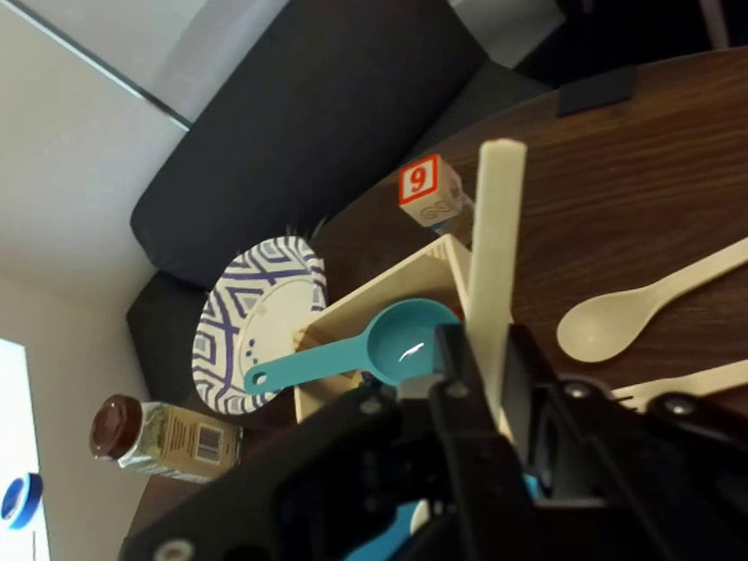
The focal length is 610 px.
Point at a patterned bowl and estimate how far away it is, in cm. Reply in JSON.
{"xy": [268, 296], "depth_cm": 53.4}
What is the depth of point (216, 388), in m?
0.487
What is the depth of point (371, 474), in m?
0.118
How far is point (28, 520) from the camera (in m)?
1.018
